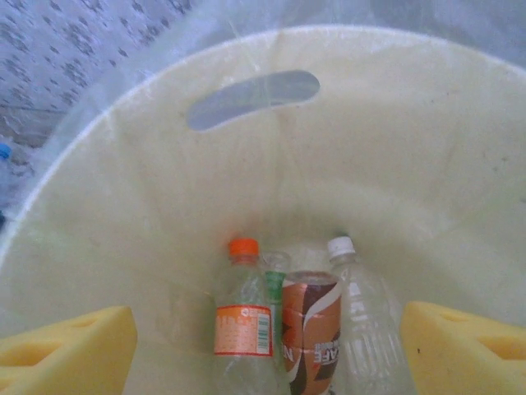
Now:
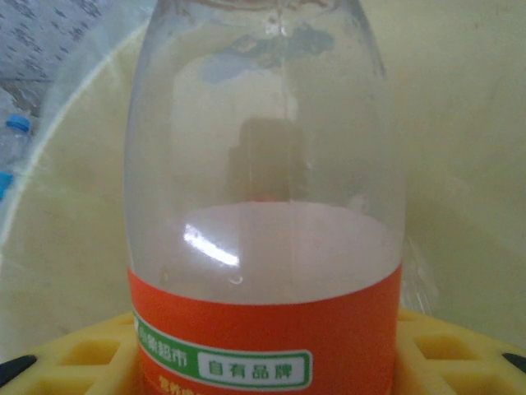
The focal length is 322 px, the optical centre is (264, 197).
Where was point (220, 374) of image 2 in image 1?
out of view
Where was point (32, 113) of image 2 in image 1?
[14, 141]
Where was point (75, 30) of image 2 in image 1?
[67, 65]
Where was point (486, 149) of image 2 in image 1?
[447, 204]
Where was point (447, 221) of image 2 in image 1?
[416, 266]
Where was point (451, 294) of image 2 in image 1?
hidden
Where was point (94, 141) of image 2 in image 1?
[86, 187]
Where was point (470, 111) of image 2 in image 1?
[432, 170]
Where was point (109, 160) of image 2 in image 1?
[99, 205]
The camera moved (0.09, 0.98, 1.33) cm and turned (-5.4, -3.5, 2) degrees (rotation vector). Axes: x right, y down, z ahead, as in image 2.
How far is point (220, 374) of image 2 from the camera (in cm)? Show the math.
Match in image 1: out of view, so can't triangulate
Estimated depth ≈ 5.1 cm
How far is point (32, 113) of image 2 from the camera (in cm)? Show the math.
Match in image 1: (14, 141)
Lens distortion: small
Corrected for the turn = (14, 141) rotated by (5.4, 3.5, -2) degrees = (38, 121)
Disparity in y = 121 - 113 = 8 px, too small to triangulate
Estimated depth ≈ 59.6 cm
